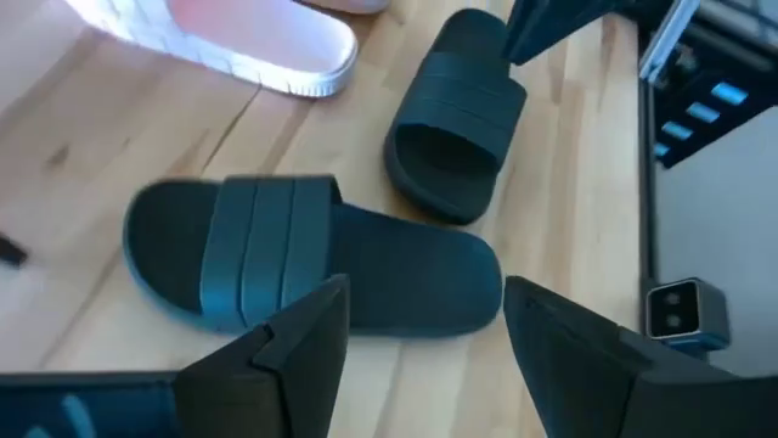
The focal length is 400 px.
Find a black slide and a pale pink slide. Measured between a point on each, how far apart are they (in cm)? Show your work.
Black slide: pixel (452, 129), depth ≈ 28.9 cm
Pale pink slide: pixel (269, 41), depth ≈ 31.4 cm
Gap across the image ≈ 16.2 cm
Depth gap = 31.4 - 28.9 = 2.5 cm
Total distance = √(gap across the image² + depth gap²) = √(16.2² + 2.5²) = 16.4 cm
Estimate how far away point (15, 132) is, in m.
0.26
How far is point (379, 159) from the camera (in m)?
0.32
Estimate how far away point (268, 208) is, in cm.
21.9
